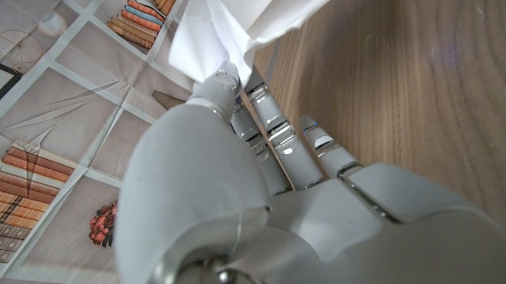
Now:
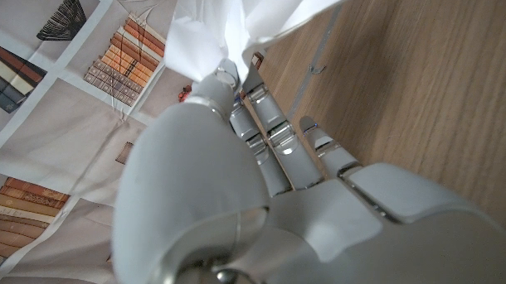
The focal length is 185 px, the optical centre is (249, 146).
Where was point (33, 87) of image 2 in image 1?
out of view
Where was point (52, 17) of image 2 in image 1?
out of view
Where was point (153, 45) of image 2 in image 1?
[51, 171]
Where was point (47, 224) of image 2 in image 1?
out of view
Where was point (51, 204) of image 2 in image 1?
out of view
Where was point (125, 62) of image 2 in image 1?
[1, 204]
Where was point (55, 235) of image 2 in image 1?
out of view
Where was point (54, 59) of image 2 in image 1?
out of view
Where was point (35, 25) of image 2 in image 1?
out of view
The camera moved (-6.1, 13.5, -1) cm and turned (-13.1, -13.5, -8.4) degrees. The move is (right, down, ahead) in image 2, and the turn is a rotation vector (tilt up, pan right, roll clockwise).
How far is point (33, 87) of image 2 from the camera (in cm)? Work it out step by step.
In image 1: out of view, so can't triangulate
Depth by eye ≈ 38.2 cm
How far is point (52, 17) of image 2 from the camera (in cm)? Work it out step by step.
In image 1: out of view, so can't triangulate
Depth by eye ≈ 38.7 cm
